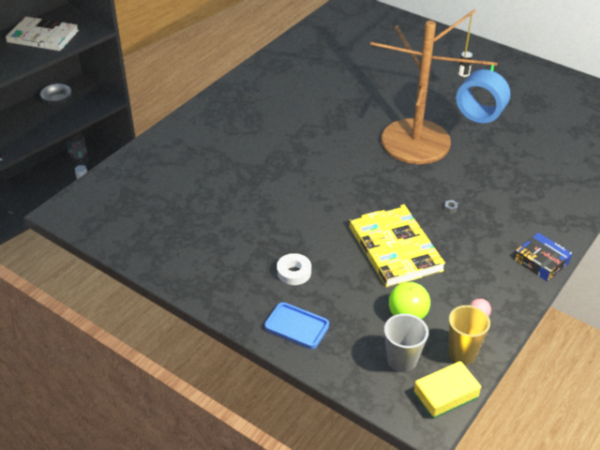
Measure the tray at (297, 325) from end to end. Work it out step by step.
True size ≈ 10.7 cm
Opposite edges: (271, 314), (323, 336)
Size in pixels = √((323 - 271)² + (336 - 314)²) = 56 px
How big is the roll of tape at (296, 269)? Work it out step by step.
True size ≈ 6.2 cm
Opposite edges: (277, 269), (309, 269)
Size in pixels = 309 - 277 = 32 px
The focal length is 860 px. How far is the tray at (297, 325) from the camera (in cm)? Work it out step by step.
Distance from the camera = focal length × true size / size in pixels = 860 × 10.7 / 56 = 164.3 cm
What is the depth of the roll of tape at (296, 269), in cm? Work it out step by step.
Distance from the camera = focal length × true size / size in pixels = 860 × 6.2 / 32 = 166.6 cm
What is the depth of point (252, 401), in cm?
247.4
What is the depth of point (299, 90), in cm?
213.6
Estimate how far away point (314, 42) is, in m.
2.299
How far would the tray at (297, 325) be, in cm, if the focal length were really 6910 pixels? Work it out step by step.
Distance from the camera = focal length × true size / size in pixels = 6910 × 10.7 / 56 = 1320.3 cm
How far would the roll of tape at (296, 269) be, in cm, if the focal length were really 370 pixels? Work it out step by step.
Distance from the camera = focal length × true size / size in pixels = 370 × 6.2 / 32 = 71.7 cm
